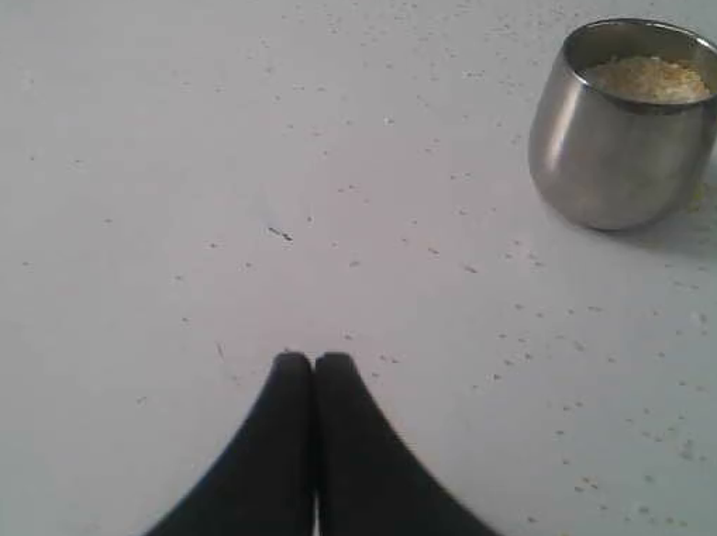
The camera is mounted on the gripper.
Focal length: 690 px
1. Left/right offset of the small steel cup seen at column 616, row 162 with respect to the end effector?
Just about 129 mm to the right.
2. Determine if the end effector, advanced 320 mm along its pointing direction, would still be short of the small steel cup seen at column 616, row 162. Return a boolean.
False
